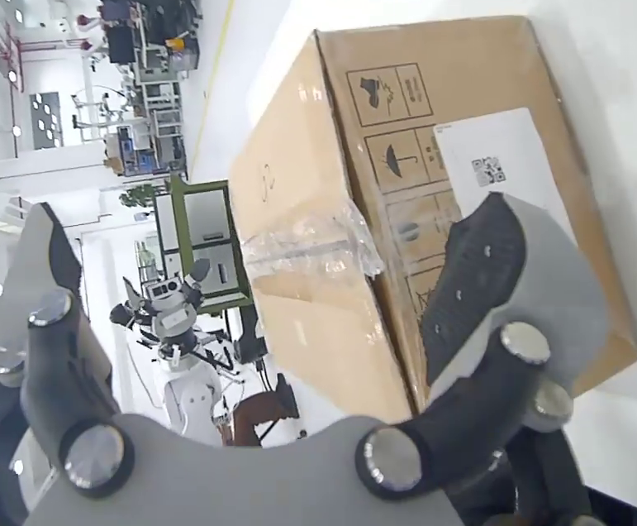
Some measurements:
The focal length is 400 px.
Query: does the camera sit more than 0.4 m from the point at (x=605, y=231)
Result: no
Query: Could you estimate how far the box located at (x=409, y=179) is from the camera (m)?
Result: 0.214 m
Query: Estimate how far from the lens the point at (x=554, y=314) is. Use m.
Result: 0.080 m
